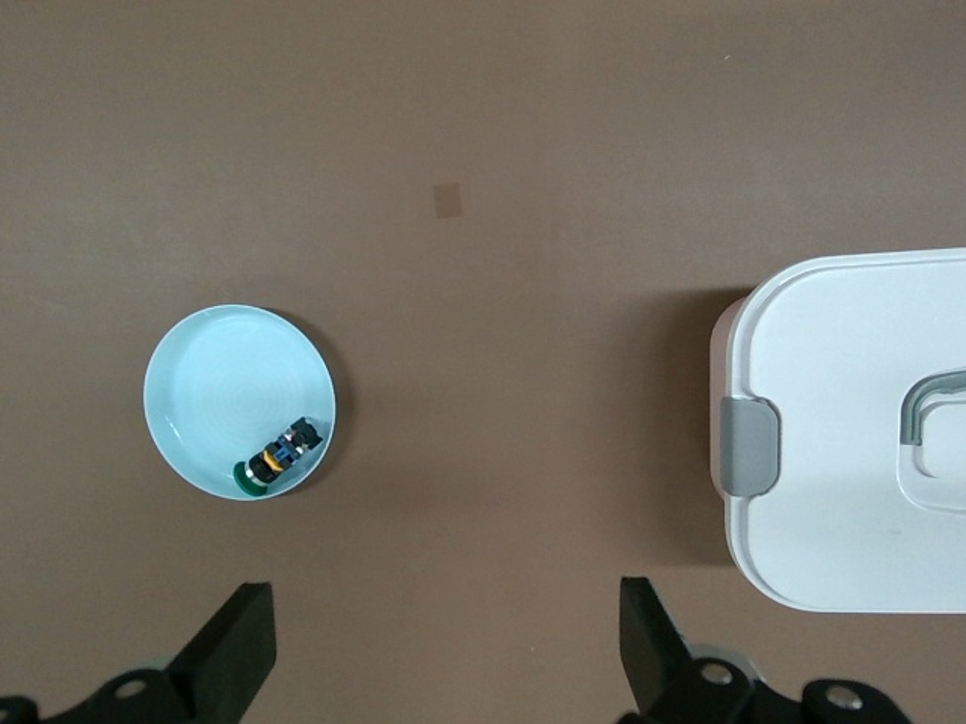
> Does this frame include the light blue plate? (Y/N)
Y
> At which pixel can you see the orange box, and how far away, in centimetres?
Orange box not found
